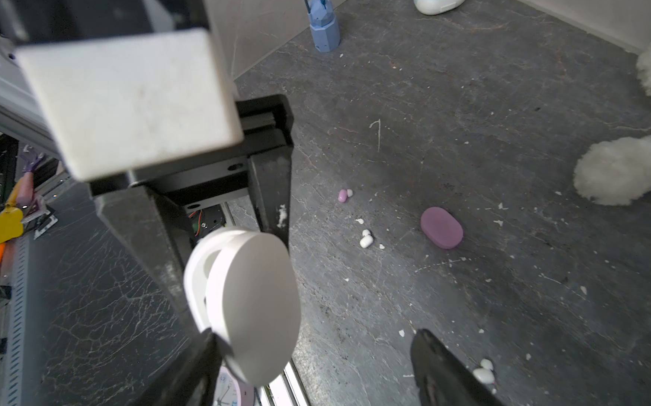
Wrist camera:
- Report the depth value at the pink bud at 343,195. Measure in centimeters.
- 42.7 cm
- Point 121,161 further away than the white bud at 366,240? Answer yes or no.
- No
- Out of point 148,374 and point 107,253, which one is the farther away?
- Point 107,253
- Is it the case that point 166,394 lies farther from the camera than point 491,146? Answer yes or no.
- No
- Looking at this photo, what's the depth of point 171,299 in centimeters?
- 10.8 cm
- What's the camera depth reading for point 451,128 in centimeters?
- 43.9 cm
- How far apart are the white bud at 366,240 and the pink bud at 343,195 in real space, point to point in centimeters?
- 8.3 cm
